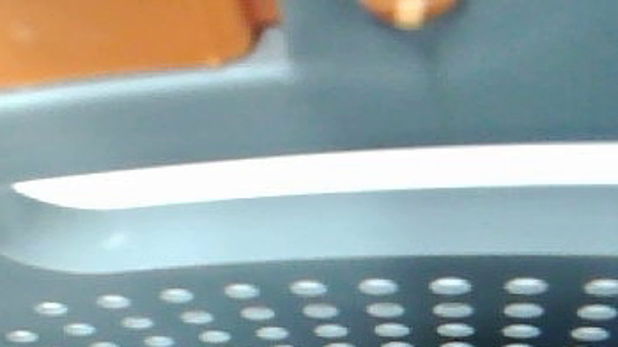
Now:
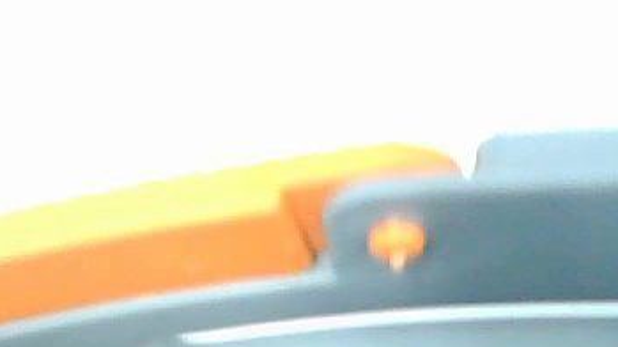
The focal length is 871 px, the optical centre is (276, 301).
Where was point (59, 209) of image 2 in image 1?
out of view
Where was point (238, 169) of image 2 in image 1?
out of view
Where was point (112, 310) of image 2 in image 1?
out of view
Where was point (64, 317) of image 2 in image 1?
out of view
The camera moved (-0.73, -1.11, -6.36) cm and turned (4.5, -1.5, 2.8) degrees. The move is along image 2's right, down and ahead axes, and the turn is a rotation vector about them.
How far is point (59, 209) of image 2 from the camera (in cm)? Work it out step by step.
Match in image 1: out of view, so can't triangulate
Estimated depth ≈ 13.4 cm
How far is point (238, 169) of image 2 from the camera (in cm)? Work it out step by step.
Match in image 1: out of view, so can't triangulate
Estimated depth ≈ 12.7 cm
